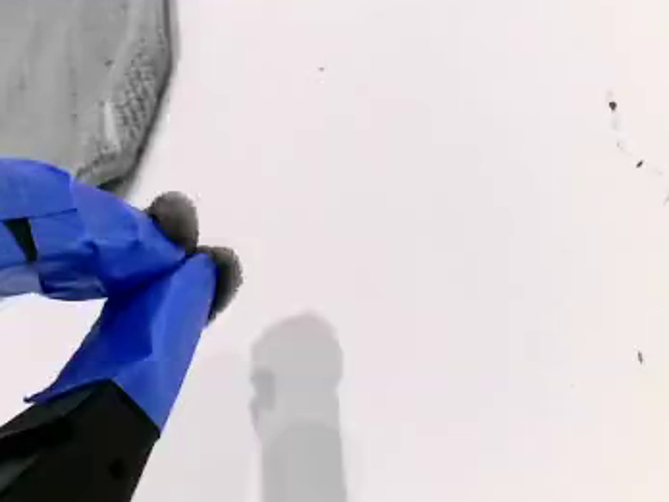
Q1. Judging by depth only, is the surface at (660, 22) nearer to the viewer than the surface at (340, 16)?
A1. Yes.

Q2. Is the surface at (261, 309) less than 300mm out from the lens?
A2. Yes.

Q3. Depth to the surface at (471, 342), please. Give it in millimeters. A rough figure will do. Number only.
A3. 140

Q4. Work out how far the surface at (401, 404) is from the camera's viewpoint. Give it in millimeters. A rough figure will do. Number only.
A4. 146

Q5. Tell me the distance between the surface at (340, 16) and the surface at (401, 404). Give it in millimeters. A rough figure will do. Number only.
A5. 80

